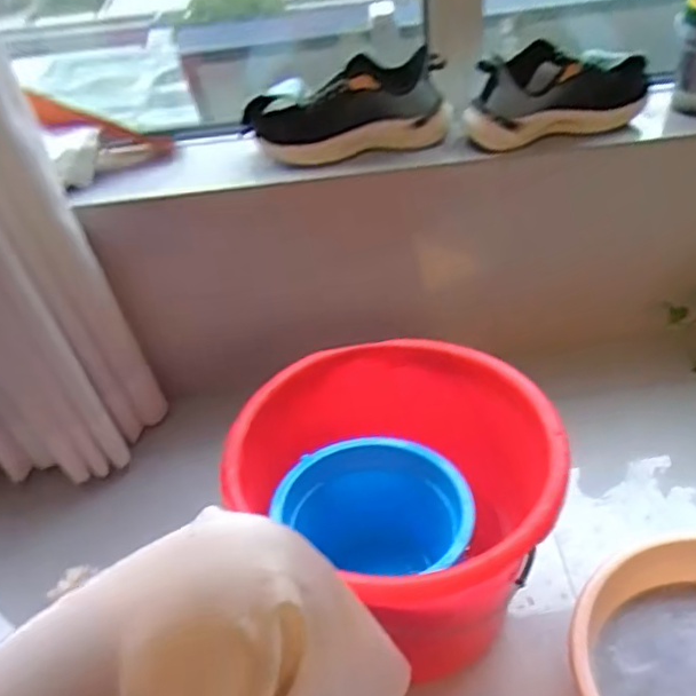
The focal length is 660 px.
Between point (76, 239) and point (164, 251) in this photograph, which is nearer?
point (76, 239)

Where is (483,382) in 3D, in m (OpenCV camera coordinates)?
(0.155, 0.043, 0.746)

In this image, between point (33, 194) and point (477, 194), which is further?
point (477, 194)

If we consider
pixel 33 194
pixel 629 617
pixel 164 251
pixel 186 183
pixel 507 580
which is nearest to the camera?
pixel 507 580

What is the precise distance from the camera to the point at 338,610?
1.379 feet

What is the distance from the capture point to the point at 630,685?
668 millimetres

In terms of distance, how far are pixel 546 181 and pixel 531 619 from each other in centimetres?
66.5

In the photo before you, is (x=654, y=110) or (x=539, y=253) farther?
(x=539, y=253)

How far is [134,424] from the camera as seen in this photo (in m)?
1.083

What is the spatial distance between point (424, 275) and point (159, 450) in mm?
555

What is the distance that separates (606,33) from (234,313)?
86.4 centimetres

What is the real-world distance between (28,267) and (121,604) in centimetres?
67.1

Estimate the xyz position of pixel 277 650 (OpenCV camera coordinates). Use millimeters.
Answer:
(-41, 174, 361)

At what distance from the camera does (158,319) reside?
4.458 feet

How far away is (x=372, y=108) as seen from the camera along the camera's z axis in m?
0.976

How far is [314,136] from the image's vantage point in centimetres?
98.0

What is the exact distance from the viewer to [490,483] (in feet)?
2.527

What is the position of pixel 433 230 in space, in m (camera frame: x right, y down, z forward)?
(0.147, -0.188, 1.151)

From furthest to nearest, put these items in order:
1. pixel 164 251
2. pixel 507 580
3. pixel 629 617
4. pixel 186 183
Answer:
pixel 164 251 → pixel 186 183 → pixel 629 617 → pixel 507 580

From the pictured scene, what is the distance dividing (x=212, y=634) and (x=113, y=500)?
0.766 meters

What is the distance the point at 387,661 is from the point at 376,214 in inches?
28.88

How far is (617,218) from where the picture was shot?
110.5 cm

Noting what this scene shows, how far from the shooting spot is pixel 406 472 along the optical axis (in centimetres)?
74.0
